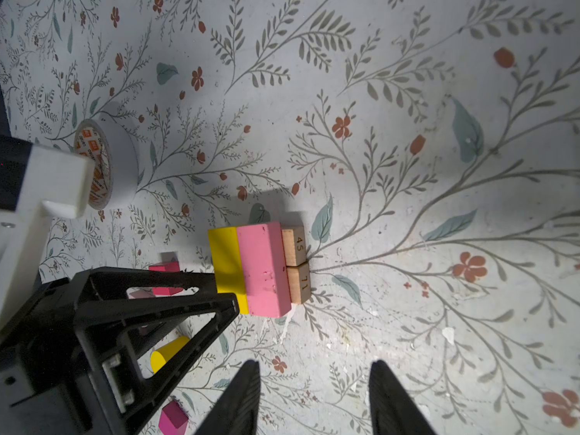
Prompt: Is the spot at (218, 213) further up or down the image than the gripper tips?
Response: up

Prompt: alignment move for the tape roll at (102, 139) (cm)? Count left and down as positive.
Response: (21, -4)

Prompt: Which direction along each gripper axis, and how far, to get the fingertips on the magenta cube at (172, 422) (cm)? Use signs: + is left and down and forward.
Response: (16, 23, 11)

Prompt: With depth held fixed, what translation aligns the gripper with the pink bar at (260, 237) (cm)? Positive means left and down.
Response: (3, 0)

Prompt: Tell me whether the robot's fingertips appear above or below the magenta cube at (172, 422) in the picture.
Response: above

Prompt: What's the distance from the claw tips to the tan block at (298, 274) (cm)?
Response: 9

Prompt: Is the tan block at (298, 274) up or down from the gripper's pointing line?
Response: down

